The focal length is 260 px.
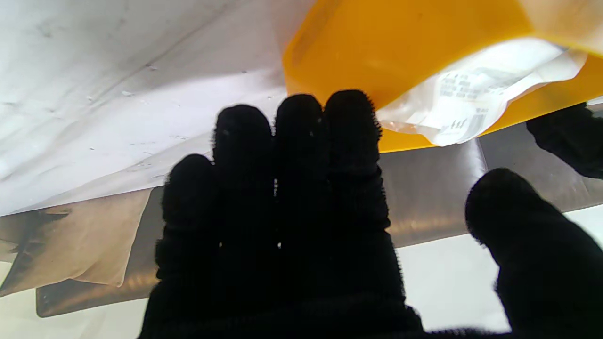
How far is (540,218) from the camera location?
7.7 centimetres

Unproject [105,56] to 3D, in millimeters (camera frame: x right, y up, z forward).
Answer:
(-90, 53, 118)

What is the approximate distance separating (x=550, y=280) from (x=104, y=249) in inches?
20.42

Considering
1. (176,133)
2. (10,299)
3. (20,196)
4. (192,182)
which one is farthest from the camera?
(10,299)

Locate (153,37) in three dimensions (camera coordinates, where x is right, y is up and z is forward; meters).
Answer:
(-0.065, 0.059, 0.113)

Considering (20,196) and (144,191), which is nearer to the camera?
(20,196)

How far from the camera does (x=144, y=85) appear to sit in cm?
14.7

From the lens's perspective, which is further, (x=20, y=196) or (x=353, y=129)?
(x=20, y=196)

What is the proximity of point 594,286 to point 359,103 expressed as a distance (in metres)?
0.080

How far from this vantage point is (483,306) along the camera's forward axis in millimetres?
425

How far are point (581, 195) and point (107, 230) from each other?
0.862 metres

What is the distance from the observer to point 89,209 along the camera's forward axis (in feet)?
1.385

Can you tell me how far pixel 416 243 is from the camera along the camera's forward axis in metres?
0.439

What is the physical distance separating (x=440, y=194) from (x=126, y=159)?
480mm

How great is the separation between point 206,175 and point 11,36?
0.317 feet

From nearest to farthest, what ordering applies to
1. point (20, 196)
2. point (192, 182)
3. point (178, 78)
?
1. point (192, 182)
2. point (178, 78)
3. point (20, 196)

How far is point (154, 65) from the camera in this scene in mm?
132

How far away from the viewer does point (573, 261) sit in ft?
0.223

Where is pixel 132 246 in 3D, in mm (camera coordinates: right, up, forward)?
(-272, -122, 413)

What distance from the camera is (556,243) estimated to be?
72 mm

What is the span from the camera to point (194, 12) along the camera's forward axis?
4.15 inches

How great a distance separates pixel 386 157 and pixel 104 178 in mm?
432
